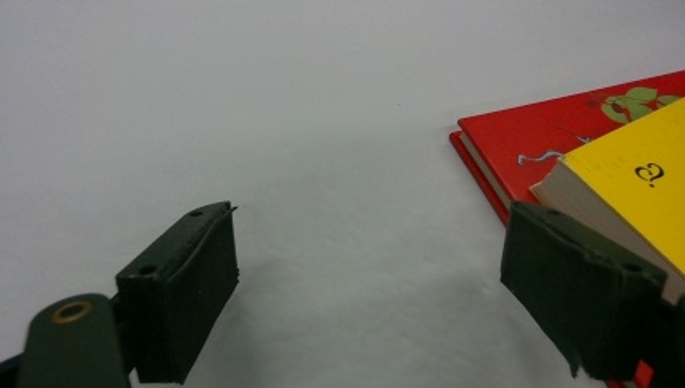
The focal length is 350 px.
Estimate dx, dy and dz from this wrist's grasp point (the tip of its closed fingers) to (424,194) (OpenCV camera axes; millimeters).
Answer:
(20, -7, 14)

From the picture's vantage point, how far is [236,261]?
101 mm

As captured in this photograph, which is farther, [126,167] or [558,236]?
[126,167]

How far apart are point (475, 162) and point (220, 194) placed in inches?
3.73

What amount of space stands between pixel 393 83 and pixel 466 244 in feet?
0.27

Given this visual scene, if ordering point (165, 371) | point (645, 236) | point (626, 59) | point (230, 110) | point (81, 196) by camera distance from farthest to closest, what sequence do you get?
point (626, 59)
point (230, 110)
point (81, 196)
point (645, 236)
point (165, 371)

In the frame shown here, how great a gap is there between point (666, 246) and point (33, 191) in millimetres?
192

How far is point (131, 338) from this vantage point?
6.0 cm

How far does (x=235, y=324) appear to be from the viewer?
0.10 metres

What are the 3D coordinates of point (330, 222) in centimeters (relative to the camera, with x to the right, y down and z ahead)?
(-0.4, 0.9, 12.0)

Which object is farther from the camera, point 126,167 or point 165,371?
point 126,167

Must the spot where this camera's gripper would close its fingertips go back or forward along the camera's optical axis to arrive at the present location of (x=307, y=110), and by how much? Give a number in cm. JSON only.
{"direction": "forward", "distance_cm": 3.5}

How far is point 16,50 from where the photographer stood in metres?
0.16

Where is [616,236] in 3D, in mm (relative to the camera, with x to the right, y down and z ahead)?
(73, 11, 93)

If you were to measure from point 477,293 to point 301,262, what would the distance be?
5.6 centimetres

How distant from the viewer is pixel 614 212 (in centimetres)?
9.1

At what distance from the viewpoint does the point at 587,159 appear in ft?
0.33

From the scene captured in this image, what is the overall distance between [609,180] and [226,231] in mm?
103

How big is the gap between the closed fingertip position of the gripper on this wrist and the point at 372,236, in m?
0.008

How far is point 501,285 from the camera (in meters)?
0.11

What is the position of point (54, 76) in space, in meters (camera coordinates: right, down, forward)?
(-0.128, -0.052, 0.154)

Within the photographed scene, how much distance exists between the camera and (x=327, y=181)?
0.13 m

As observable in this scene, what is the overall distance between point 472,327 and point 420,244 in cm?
2.9

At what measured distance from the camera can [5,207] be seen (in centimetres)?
11.8

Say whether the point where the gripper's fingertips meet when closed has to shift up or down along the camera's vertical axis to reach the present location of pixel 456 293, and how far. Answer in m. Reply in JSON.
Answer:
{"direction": "down", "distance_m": 0.023}

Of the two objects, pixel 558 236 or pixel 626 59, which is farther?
pixel 626 59

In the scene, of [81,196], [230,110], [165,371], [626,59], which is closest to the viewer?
[165,371]
